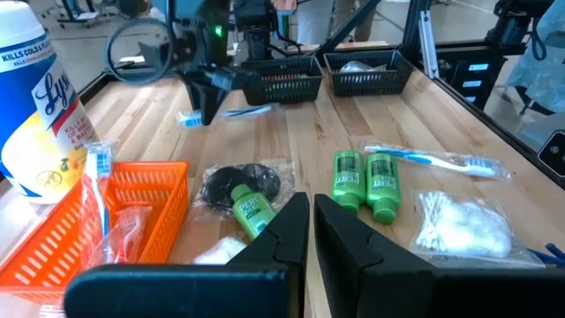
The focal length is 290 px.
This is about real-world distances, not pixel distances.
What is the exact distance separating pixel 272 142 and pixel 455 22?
4.102 m

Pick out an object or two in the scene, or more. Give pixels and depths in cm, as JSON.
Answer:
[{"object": "bag", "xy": [240, 184], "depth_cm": 34.5}, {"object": "handle", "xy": [256, 109], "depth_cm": 52.3}, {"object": "toothbrush", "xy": [98, 191], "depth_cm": 29.4}]

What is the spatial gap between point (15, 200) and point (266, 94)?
0.391 m

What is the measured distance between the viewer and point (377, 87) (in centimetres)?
53.9

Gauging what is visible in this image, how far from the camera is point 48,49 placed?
30.1 centimetres

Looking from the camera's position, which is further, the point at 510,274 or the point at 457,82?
the point at 457,82

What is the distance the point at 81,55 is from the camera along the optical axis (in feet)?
11.463

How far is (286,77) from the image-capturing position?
23.78 inches

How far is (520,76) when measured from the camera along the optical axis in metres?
2.048

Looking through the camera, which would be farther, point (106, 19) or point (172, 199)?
point (106, 19)

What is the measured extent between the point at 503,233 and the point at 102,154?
0.414 metres

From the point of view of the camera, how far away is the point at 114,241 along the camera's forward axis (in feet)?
0.807

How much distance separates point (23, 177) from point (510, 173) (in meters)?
0.589

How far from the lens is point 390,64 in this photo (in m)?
0.602

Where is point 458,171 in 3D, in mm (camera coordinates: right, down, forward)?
(226, 14, 368)

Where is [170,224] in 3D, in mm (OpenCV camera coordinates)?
(-112, 63, 281)

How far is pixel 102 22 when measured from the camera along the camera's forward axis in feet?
15.970

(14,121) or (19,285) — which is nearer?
(19,285)
